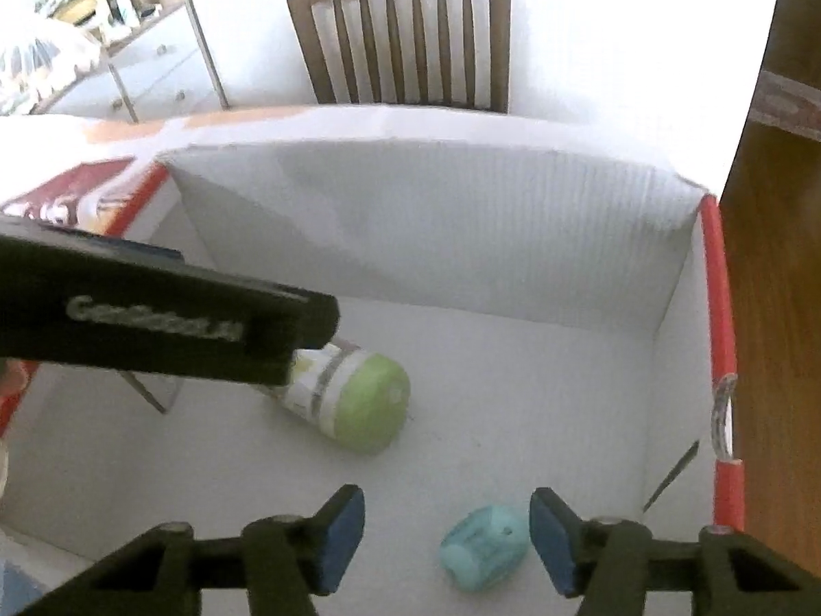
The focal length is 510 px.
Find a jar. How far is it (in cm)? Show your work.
Position in the image: (353, 402)
Opposite edges: (318, 431), (373, 352)
Span in the image = √((373 - 318)² + (431 - 352)²) = 96 px
Real span ≈ 4.4 cm
Distance from the camera = focal length · real span / span in the image = 510 · 4.4 / 96 = 23.4 cm
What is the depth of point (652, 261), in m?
0.22
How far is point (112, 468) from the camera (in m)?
0.23
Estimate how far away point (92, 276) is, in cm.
6.6
